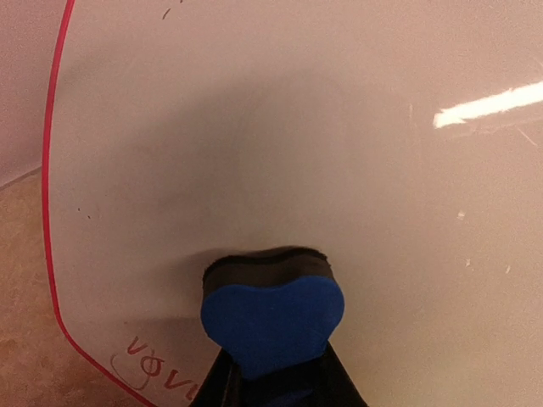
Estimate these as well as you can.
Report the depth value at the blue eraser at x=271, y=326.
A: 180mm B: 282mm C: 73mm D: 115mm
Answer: C
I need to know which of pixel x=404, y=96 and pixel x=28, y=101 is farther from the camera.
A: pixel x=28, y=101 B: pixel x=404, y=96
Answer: A
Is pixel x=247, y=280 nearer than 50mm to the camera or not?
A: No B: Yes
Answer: A
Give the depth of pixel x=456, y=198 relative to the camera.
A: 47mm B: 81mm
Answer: B
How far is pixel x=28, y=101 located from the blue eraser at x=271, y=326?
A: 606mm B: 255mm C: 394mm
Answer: C
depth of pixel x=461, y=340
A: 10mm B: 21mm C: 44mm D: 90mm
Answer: D
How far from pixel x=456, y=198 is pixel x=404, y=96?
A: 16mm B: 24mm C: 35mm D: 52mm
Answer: C
